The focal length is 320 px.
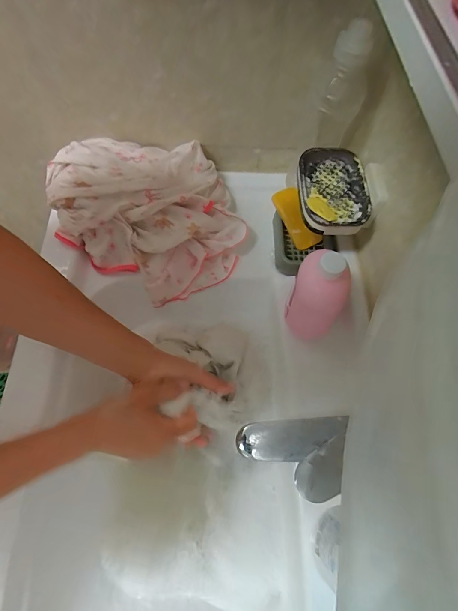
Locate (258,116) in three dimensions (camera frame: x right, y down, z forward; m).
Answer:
(0.044, -0.287, 0.479)

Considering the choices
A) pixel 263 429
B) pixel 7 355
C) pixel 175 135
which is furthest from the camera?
pixel 7 355

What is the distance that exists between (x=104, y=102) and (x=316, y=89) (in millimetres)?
292

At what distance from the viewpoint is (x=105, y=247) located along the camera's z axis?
468 mm

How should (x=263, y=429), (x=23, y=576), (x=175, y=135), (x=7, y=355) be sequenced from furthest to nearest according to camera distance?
(x=7, y=355)
(x=175, y=135)
(x=23, y=576)
(x=263, y=429)

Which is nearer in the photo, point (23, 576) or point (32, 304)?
point (32, 304)

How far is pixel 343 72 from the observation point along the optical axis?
0.373 m

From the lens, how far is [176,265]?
48.2 cm

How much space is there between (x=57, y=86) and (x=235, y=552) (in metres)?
0.665

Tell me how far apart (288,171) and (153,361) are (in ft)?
1.317

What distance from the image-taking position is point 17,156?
0.503m

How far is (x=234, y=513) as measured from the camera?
0.450 m

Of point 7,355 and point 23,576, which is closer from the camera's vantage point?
point 23,576

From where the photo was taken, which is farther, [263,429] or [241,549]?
[241,549]

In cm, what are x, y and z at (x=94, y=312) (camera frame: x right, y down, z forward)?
(-16.1, 0.9, 37.7)

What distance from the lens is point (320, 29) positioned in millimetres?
370

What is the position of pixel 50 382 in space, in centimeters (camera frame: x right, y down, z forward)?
(-22.7, 9.8, 40.2)

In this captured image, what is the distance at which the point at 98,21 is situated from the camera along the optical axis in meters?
0.359

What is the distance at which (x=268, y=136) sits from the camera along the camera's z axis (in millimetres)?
511

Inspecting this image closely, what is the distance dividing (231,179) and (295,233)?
0.158 meters

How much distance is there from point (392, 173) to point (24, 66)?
0.479 m

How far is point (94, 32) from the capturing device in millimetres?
371

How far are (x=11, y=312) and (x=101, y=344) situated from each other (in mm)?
99
